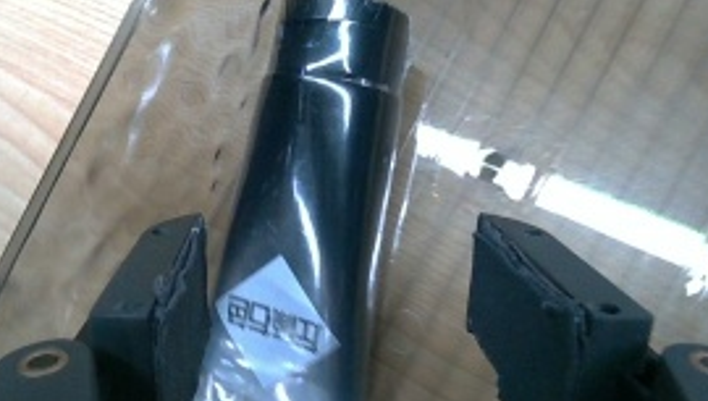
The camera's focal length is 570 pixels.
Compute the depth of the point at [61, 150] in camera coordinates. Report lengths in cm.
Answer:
around 12.2 centimetres
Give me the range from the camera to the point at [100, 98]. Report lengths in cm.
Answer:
around 12.3 centimetres
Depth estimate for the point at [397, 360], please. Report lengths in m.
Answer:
around 0.172 metres
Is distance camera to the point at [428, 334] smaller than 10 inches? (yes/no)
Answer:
yes
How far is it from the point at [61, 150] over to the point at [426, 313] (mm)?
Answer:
around 110 millimetres
